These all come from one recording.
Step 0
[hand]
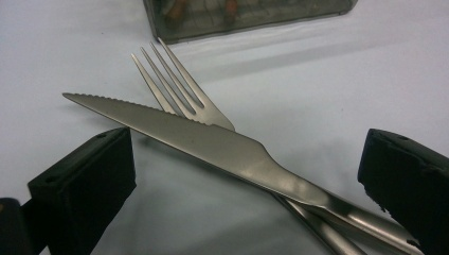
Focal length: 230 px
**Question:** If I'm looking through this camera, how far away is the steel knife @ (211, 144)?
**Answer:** Around 98 mm.

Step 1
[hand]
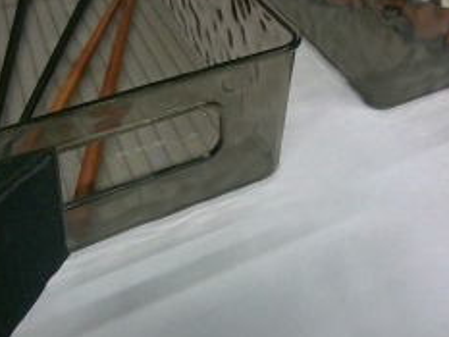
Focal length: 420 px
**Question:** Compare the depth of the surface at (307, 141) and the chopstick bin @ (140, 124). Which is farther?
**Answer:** The surface at (307, 141).

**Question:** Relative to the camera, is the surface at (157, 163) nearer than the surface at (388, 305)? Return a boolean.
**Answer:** False

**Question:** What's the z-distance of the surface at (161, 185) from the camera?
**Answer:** Around 176 mm.

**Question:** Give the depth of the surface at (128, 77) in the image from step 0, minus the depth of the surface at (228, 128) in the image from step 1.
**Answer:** -31 mm.

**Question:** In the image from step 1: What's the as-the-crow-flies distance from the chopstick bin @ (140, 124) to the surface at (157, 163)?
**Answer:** Around 70 mm.

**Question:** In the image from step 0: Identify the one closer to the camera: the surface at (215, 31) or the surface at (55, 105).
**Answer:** The surface at (55, 105).

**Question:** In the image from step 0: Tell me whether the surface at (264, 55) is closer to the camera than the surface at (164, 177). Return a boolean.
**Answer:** False

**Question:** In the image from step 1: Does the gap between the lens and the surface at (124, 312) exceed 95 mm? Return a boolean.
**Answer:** True

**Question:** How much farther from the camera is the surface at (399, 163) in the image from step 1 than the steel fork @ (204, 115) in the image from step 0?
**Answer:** 90 mm.

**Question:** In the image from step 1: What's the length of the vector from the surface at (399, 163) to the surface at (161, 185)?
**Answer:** Around 124 mm.

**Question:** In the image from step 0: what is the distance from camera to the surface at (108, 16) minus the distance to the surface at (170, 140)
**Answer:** Around 57 mm.

